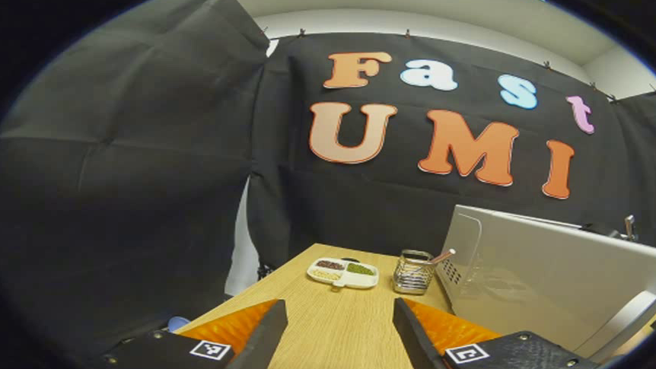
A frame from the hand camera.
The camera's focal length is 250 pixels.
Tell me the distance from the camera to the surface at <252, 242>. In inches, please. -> approximately 41.0 inches
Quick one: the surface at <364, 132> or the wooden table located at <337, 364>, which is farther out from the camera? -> the surface at <364, 132>
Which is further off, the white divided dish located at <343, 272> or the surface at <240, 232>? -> the surface at <240, 232>
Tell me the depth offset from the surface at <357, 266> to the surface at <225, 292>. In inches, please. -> approximately 18.5 inches
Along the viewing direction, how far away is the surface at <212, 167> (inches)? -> approximately 33.0 inches
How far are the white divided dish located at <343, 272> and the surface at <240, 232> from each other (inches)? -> approximately 27.5 inches
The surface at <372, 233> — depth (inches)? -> approximately 34.4 inches
